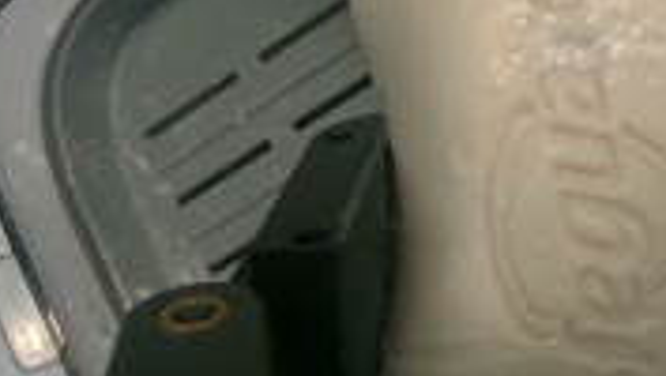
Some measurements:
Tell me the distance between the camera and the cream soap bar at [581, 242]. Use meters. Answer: 0.086 metres
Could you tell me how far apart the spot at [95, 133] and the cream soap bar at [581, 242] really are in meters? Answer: 0.124 metres
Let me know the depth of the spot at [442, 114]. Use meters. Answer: 0.091 metres
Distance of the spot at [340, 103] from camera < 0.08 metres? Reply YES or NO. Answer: NO
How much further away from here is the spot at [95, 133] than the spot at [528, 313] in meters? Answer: 0.097 metres
